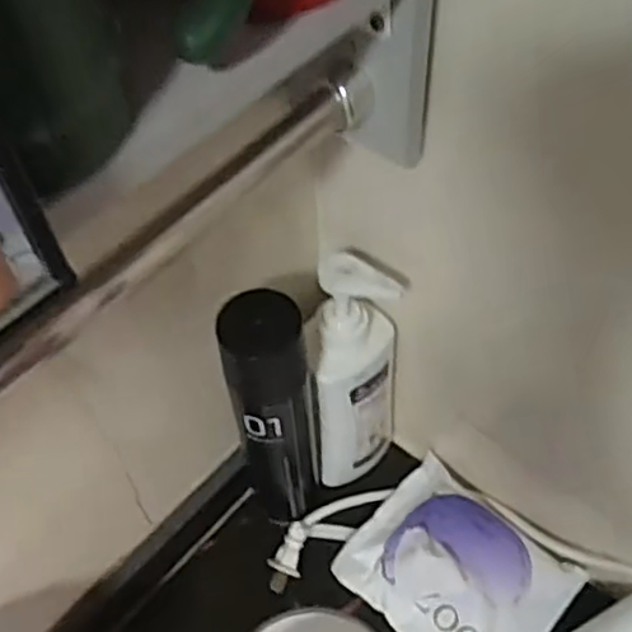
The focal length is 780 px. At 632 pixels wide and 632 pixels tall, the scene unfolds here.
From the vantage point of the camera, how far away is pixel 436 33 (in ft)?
1.20

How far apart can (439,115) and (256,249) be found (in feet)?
0.57

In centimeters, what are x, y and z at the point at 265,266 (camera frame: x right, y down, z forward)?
(-3.5, -3.4, 53.9)

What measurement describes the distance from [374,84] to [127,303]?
9.74 inches

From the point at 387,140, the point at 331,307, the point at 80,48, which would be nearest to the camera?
the point at 80,48

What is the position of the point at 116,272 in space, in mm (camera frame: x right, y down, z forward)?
(-80, -17, 313)

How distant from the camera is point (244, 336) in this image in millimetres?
445

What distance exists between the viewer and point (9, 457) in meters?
0.53

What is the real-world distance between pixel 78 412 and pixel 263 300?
0.613 feet

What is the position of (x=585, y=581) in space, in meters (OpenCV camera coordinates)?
(0.199, 0.196, 0.573)

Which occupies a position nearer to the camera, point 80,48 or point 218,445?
point 80,48

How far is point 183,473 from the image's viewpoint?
576 mm

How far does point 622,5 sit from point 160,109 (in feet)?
0.61

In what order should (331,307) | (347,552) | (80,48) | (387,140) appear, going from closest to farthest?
(80,48) → (387,140) → (331,307) → (347,552)

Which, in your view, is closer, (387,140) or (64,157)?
(64,157)

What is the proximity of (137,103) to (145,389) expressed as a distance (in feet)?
1.12

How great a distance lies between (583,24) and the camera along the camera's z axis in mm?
318

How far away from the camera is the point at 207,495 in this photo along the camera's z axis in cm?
59.1

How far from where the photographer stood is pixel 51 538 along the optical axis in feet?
1.81

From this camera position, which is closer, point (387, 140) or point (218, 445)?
point (387, 140)

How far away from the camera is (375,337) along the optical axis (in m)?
0.53

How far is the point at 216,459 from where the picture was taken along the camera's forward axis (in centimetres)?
58.4

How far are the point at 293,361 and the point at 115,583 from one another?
0.23m
